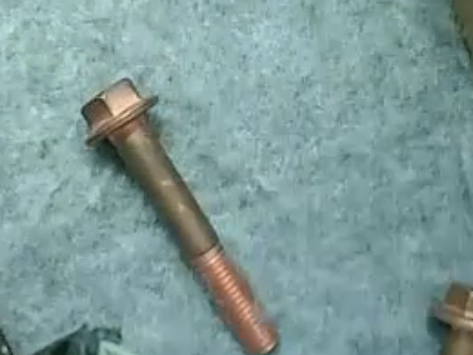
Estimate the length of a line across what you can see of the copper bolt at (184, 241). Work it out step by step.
Actual span ~ 6.9 cm
Endpoints: (106, 90), (234, 337)
Span in pixels = sqrt((234 - 106)**2 + (337 - 90)**2) = 278 px
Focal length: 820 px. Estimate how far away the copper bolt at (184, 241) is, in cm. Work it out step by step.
Distance = focal length * actual span / span in pixels = 820 * 6.9 / 278 = 20.4 cm
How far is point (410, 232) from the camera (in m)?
0.209
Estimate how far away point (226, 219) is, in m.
0.209
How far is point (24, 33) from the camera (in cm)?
21.0
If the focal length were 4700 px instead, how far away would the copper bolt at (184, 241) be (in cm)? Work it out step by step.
Distance = focal length * actual span / span in pixels = 4700 * 6.9 / 278 = 116.7 cm
